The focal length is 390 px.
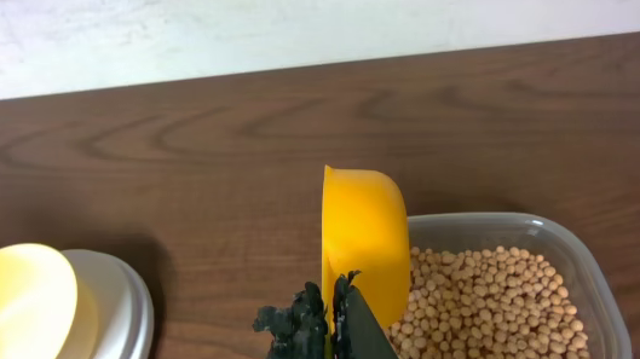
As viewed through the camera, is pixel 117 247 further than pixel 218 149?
No

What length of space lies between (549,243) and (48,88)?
0.60 metres

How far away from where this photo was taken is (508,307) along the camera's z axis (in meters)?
0.25

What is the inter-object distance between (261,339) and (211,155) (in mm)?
208

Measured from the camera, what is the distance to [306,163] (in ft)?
1.33

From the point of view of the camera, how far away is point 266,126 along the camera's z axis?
1.464ft

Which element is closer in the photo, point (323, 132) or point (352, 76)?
point (323, 132)

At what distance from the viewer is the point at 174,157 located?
43.1 cm

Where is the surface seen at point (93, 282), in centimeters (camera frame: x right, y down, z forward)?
(-17.5, 7.9, 30.0)

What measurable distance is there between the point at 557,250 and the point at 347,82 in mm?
303

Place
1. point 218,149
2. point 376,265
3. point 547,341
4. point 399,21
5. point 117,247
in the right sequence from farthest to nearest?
point 399,21
point 218,149
point 117,247
point 547,341
point 376,265

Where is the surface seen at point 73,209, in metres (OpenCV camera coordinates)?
(-0.255, 0.031, 0.402)

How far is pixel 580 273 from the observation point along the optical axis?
0.24 m

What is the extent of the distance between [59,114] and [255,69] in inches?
10.15

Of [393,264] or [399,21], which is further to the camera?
[399,21]

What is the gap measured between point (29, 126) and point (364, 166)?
0.43 m

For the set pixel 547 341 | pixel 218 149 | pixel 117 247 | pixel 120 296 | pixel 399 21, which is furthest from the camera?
pixel 399 21

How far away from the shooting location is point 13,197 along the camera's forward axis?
422 millimetres

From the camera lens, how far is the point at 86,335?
0.26 m

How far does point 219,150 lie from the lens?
1.413 ft

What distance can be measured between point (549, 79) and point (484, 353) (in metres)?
0.35

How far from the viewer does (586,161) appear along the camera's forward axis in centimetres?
37.5

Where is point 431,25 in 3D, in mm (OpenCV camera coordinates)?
(133, -184, 469)
